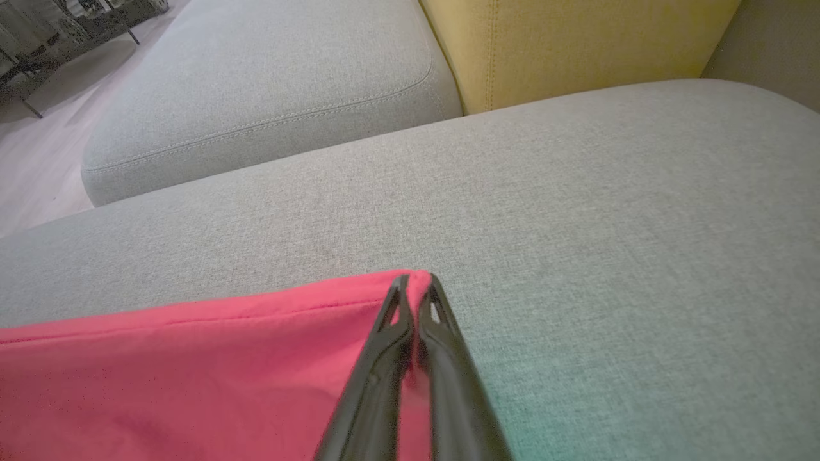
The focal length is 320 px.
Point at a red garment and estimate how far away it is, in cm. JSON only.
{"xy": [203, 380], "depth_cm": 13.8}
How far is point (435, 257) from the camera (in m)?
0.182
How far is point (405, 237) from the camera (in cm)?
19.4
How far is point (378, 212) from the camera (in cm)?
21.1
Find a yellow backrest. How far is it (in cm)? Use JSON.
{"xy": [533, 50], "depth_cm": 35.0}
